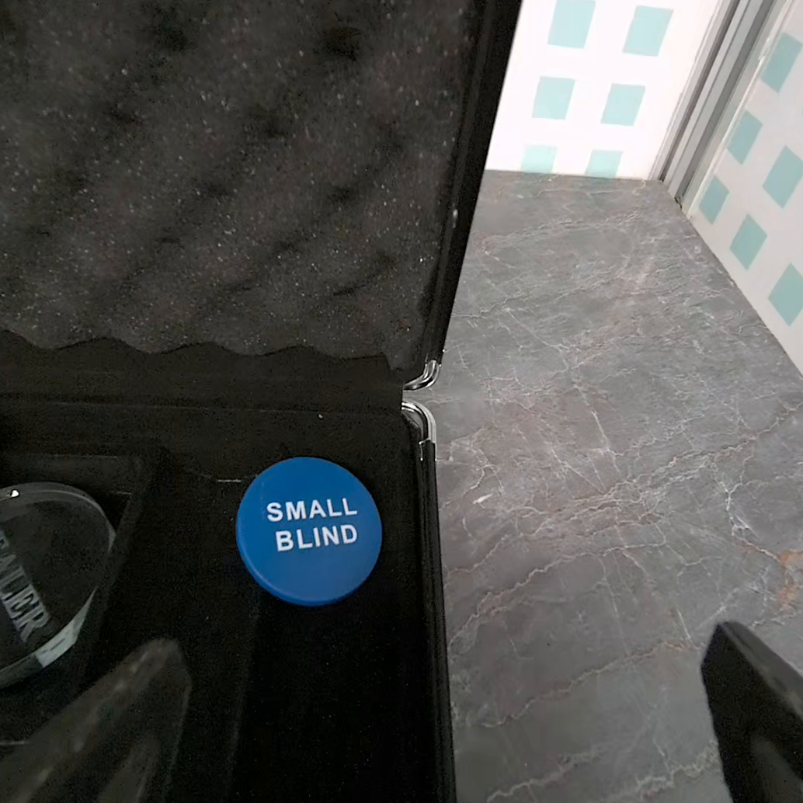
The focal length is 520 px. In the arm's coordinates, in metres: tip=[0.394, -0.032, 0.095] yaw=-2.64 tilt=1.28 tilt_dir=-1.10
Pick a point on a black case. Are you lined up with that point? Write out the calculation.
Black case: pixel (314, 755)
Where the gripper would land if lowered straight down: (415, 762)
Offset right in the image ~ -0.025 m
Offset up in the image ~ 0.001 m
Image right, in the arm's axes = (cos(yaw), sin(yaw)) = (cos(-2.64), sin(-2.64)) = (-0.877, -0.481)
Image up, in the arm's axes = (-sin(yaw), cos(yaw)) = (0.481, -0.877)
Move = offset right * image right + offset up * image up = -0.025 * (-0.877, -0.481) + 0.001 * (0.481, -0.877) = (0.022, 0.011) m
Goal = tip + move = (0.394, -0.032) + (0.022, 0.011) = (0.416, -0.021) m
Distance to move = sqrt(0.022**2 + 0.011**2) = 0.025 m
Lined up (within 0.02 m)? 0.025 >= 0.02, so no
